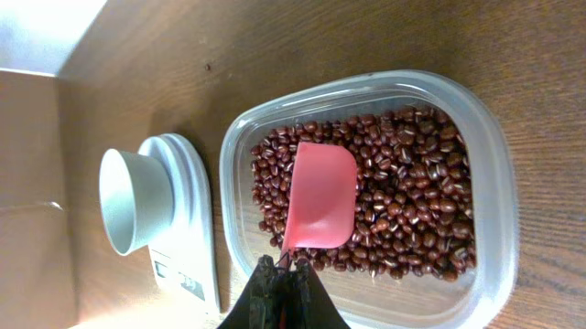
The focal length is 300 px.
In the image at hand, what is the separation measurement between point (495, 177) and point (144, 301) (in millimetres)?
596

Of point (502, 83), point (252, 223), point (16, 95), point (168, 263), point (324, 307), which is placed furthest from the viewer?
point (16, 95)

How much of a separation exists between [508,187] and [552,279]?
3.46 inches

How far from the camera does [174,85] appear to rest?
40.3 centimetres

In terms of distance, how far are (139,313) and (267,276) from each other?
60.4 cm

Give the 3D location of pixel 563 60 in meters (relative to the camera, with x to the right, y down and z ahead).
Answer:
(0.129, -0.049, 0.139)

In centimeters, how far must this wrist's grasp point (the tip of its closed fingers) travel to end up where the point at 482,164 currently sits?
7.4

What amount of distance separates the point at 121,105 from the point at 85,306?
26.17 inches

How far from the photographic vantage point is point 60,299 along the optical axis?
934 mm

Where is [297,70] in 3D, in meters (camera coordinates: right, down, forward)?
(0.006, -0.079, 0.252)

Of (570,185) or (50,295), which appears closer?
(570,185)

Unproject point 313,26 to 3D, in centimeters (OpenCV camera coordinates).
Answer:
(1.9, -11.1, 23.8)

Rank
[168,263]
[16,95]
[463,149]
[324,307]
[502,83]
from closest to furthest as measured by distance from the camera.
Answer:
[324,307] → [463,149] → [502,83] → [168,263] → [16,95]

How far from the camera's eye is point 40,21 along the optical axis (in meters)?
0.638

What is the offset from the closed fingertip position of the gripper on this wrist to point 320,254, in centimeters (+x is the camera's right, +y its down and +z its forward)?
(2.0, 2.3, 9.5)

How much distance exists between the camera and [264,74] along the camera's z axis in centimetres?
28.0

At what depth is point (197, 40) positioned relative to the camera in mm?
357

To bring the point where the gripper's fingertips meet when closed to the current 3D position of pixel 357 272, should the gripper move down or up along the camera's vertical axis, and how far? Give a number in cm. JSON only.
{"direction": "down", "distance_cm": 3.1}

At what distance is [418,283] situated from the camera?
0.165 meters

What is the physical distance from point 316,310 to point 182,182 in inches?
11.54

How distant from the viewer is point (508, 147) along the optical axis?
0.155 meters

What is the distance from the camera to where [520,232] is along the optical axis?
6.05 inches

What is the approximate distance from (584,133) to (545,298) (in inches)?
3.27

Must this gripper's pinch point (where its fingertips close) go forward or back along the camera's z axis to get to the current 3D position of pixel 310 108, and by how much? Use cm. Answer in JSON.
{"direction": "forward", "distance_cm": 6.6}

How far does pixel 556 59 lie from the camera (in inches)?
5.54

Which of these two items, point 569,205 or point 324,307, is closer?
point 324,307

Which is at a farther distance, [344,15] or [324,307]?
[344,15]
